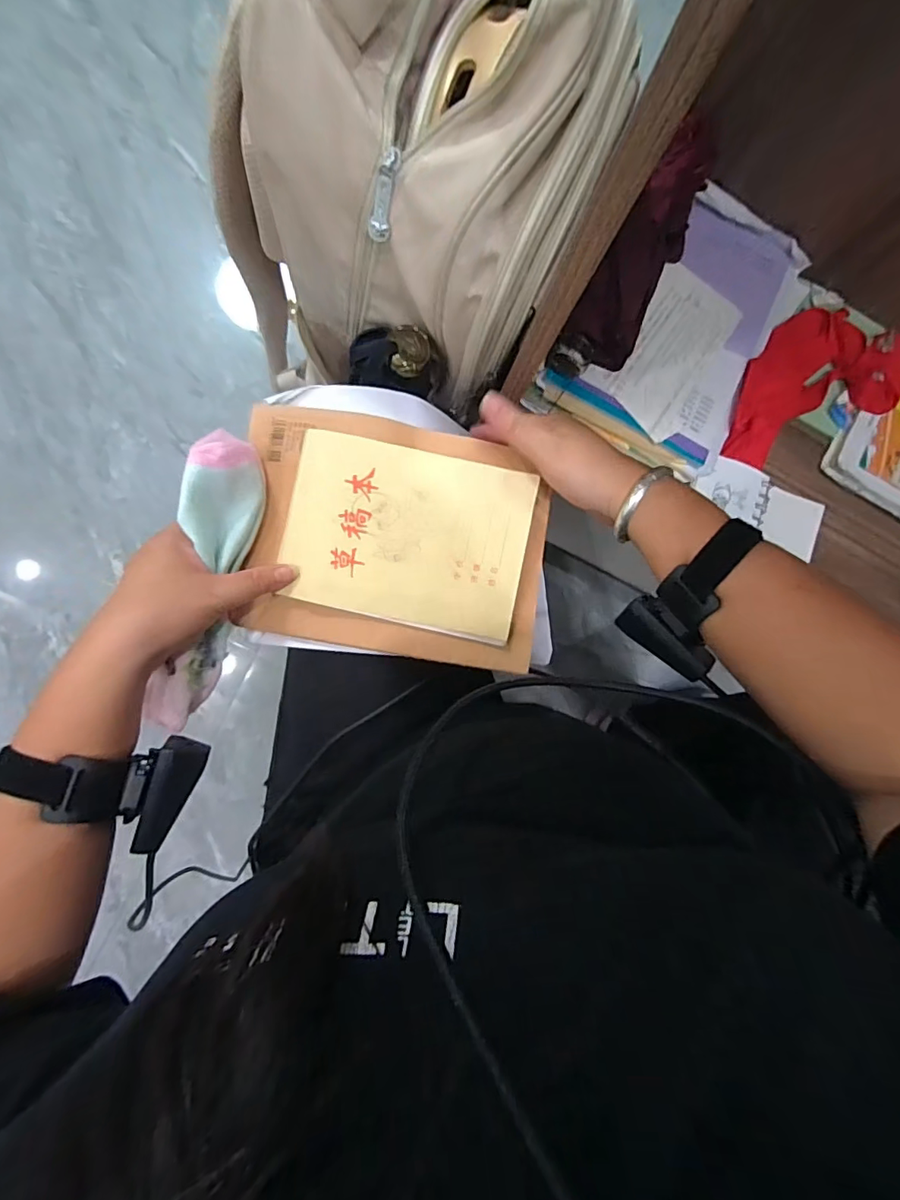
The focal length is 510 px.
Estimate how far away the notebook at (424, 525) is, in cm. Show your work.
Edge pixels: (287, 512), (522, 562)
Physical size ≈ 18.6 cm
Size in pixels = √((522 - 287)² + (562 - 512)²) = 240 px
Distance from the camera = focal length · physical size / size in pixels = 510 · 18.6 / 240 = 39.5 cm
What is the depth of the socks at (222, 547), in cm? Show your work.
Edge pixels: (228, 432), (176, 734)
Physical size ≈ 22.8 cm
Size in pixels = √((228 - 176)² + (734 - 432)²) = 306 px
Distance from the camera = focal length · physical size / size in pixels = 510 · 22.8 / 306 = 38.0 cm
